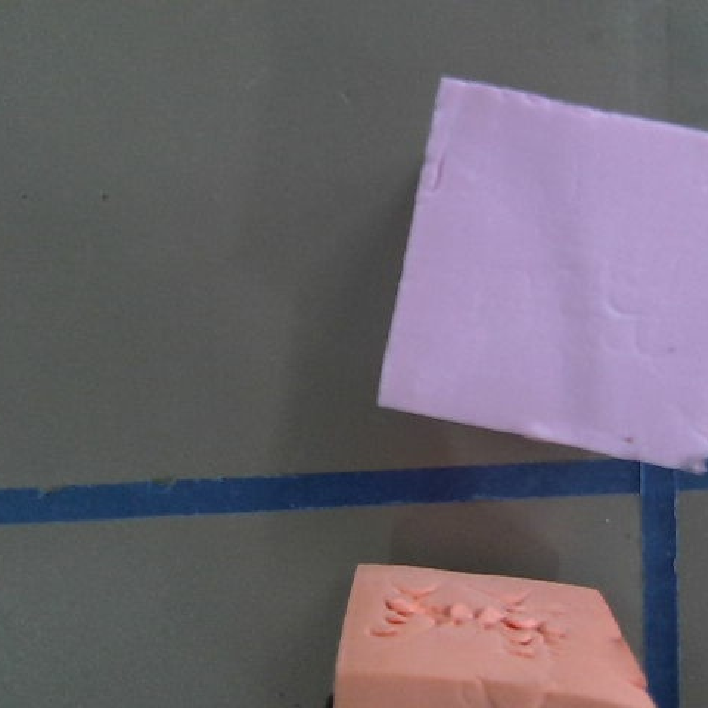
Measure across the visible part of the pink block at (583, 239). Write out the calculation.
Physical size ≈ 5.9 cm
Edges: (541, 438), (610, 114)
Apparent size = √((610 - 541)² + (438 - 114)²) = 331 px
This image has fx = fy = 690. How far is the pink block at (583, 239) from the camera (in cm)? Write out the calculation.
Depth = focal length × physical size / apparent size = 690 × 5.9 / 331 = 12.3 cm
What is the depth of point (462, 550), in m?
0.187
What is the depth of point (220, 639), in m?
0.188
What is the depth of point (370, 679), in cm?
11.7
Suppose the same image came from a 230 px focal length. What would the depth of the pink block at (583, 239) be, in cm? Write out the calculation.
Depth = focal length × physical size / apparent size = 230 × 5.9 / 331 = 4.1 cm
